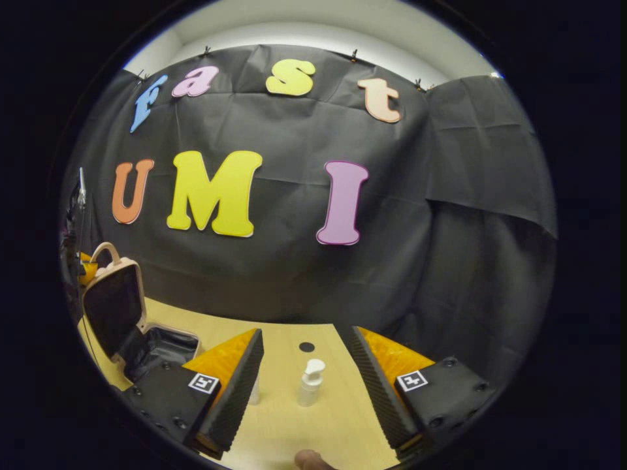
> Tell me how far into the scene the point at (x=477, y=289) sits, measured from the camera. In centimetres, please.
58.3 cm.
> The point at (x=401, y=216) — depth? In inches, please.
30.5 in.
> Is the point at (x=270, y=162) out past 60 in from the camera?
No.
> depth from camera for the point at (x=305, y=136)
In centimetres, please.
65.2 cm.
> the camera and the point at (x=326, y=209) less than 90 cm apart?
Yes.
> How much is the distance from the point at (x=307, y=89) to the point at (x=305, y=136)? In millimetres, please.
259 mm.
